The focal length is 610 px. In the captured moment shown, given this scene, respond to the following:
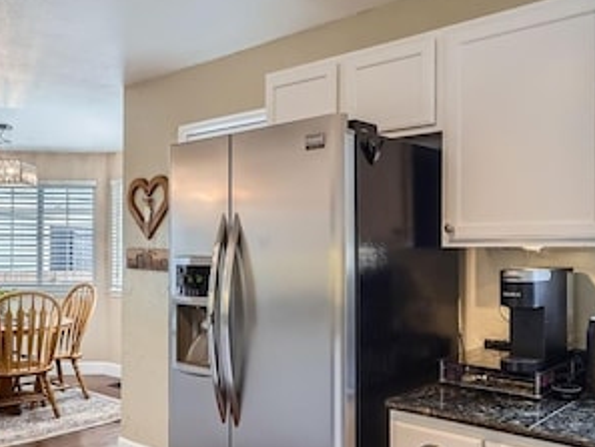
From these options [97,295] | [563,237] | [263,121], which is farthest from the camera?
[97,295]

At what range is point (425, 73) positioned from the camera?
6.81ft

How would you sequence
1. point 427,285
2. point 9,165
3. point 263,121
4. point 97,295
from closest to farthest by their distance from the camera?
point 427,285 < point 263,121 < point 9,165 < point 97,295

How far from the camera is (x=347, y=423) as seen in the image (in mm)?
1793

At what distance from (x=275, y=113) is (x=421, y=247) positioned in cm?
94

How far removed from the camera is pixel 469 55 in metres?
1.95

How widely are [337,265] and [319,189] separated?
0.79ft

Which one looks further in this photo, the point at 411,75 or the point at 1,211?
the point at 1,211

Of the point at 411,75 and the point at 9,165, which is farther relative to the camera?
the point at 9,165

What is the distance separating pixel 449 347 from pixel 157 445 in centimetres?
236

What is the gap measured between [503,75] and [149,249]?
9.08 ft

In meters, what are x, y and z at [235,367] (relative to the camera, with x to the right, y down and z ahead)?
(-0.20, 0.49, 2.08)

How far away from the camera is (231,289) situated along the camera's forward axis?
6.81 ft

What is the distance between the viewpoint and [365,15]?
9.16 ft

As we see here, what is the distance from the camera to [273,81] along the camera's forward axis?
264 centimetres

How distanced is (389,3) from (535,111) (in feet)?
3.72

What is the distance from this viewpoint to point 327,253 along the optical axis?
1826 millimetres

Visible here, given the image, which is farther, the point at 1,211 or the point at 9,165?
the point at 1,211

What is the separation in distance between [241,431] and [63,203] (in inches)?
219

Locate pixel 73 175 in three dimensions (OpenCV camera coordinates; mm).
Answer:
(-2356, -501, 7042)

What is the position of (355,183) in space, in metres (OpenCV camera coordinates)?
(0.19, -0.12, 1.86)

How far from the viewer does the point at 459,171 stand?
6.48 feet

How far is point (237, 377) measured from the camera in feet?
6.81
